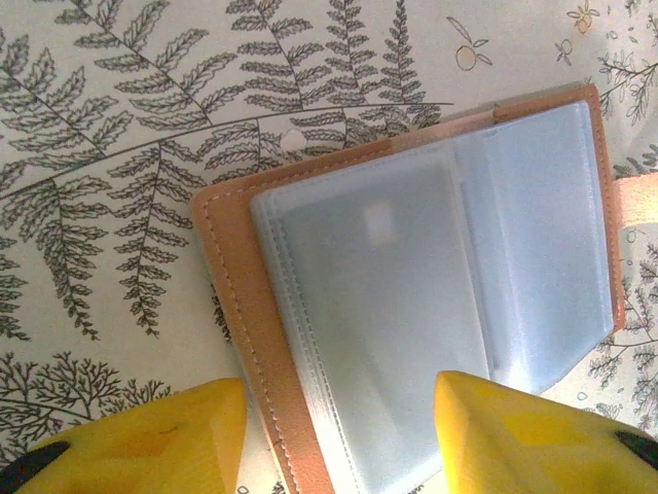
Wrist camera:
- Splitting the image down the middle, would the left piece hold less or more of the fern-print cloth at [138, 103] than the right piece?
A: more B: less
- A
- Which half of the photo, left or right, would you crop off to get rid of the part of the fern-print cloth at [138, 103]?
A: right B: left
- B
